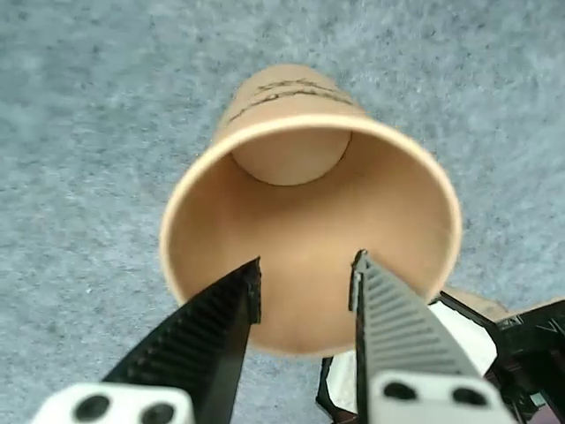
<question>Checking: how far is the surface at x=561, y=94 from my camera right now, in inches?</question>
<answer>6.8 in</answer>
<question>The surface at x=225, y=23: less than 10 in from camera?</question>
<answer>yes</answer>
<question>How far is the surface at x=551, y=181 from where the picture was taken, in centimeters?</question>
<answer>19.7 cm</answer>
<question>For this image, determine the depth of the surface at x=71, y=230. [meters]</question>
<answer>0.195 m</answer>
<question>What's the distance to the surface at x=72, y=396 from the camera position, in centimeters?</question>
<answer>7.3 cm</answer>
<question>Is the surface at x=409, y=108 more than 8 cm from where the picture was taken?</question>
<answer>yes</answer>
